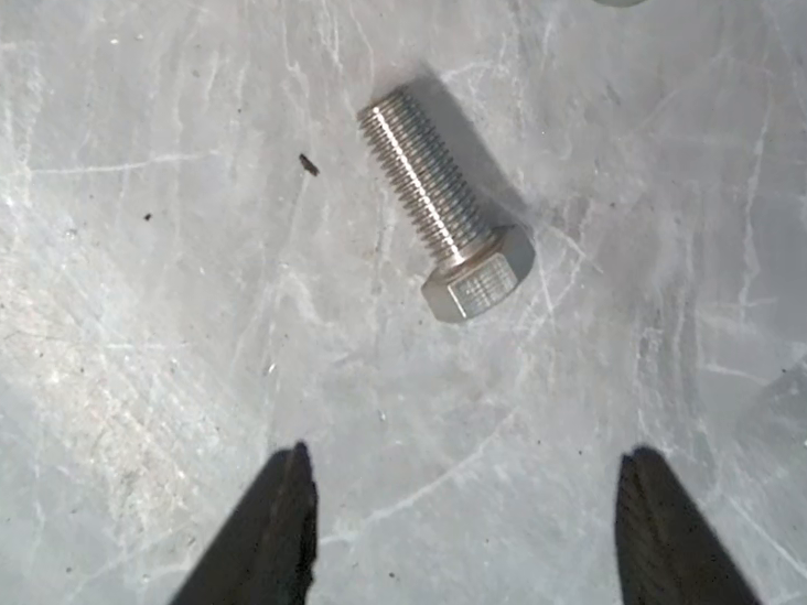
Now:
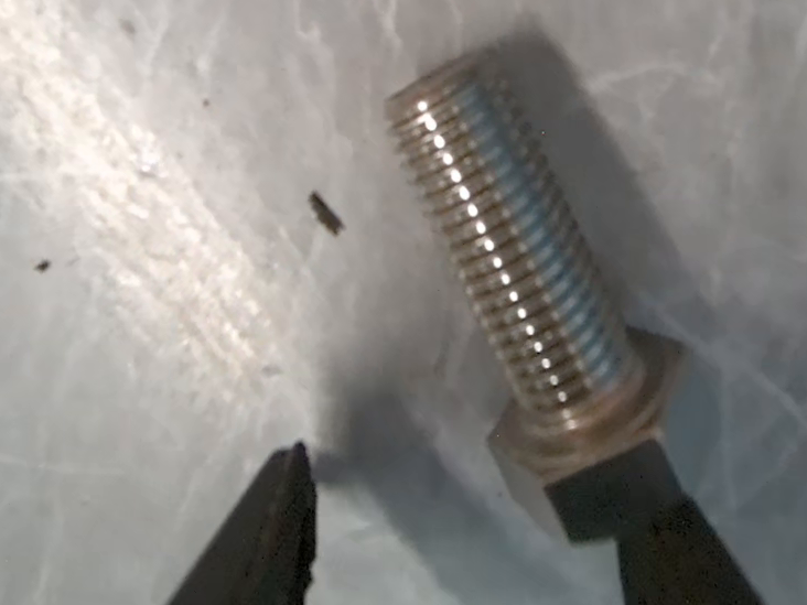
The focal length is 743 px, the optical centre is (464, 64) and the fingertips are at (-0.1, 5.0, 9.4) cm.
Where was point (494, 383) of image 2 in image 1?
[412, 254]
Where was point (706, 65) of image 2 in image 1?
[499, 61]
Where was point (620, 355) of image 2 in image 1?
[481, 228]
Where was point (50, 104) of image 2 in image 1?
[152, 121]
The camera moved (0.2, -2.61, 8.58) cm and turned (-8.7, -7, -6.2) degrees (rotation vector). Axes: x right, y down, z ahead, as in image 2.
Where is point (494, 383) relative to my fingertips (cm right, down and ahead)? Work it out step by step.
Same point in image 1: (412, 254)
Lens distortion: small
Corrected for the turn = (412, 254) rotated by (8.7, 7, 6.2) degrees = (489, 136)
Disparity in y = 136 - 383 = -247 px
Pixels from centre = 136 - 64 = 72 px
Depth = (focal length * move down - pixels from centre * move ahead) / disparity = (743 * (-2.61) - 72 * 8.58) / (-247) = (-1939.23 - 617.76) / (-247) = -2556.99 / (-247) = 10.4 cm
Right of the camera: about 0.4 cm
Down from the camera: about 4.2 cm
From the fingertips = (right, down, depth) - fingertips = (0.4, 4.2, 10.4) - (-0.1, 5.0, 9.4) = (0.5, -0.8, 1.0) cm
If I closed now, would that point be between the fingertips? maybe
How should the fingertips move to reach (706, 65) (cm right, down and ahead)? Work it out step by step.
Same point in image 1: (499, 61)
Lens distortion: small
Corrected for the turn = (499, 61) rotated by (8.7, 7, 6.2) degrees = (598, -45)
Disparity in y = -45 - 65 = -110 px
Pixels from centre = -45 - 64 = -109 px
Depth = (focal length * move down - pixels from centre * move ahead) / disparity = (743 * (-2.61) - (-109) * 8.58) / (-110) = (-1939.23 - (-935.22)) / (-110) = -1004.01 / (-110) = 9.1 cm
Right of the camera = (x - centre x) * depth / focal length = (706 - 464) * 9.1 / 743 = 3.0 cm
Down from the camera = (y - centre y) * depth / focal length = (65 - 64) * 9.1 / 743 = 0.0 cm
From the fingertips = (right, down, depth) - fingertips = (3.0, 0.0, 9.1) - (-0.1, 5.0, 9.4) = (3.1, -5.0, -0.3) cm
If I closed now, would that point be between the fingertips? no
